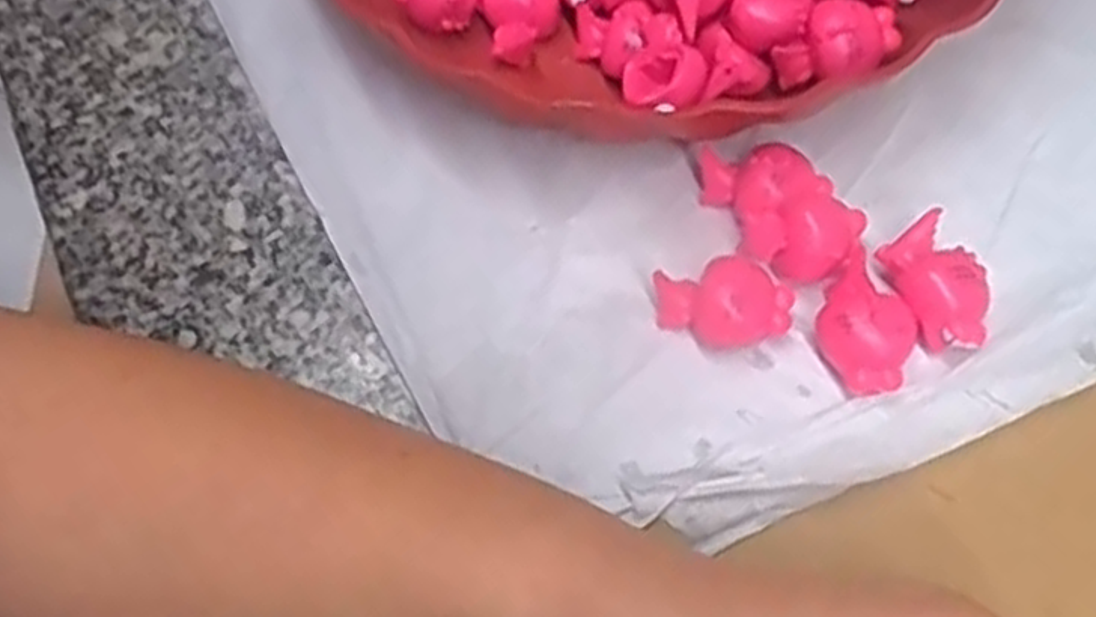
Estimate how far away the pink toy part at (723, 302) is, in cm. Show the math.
Opposite edges: (655, 302), (794, 302)
Real size ≈ 3.9 cm
Apparent size = 794 - 655 = 139 px
Focal length ≈ 1070 px
Distance = focal length × real size / apparent size = 1070 × 3.9 / 139 = 30.0 cm
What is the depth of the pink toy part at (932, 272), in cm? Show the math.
Opposite edges: (907, 228), (979, 347)
Real size ≈ 3.8 cm
Apparent size = √((979 - 907)² + (347 - 228)²) = 139 px
Distance = focal length × real size / apparent size = 1070 × 3.8 / 139 = 29.3 cm
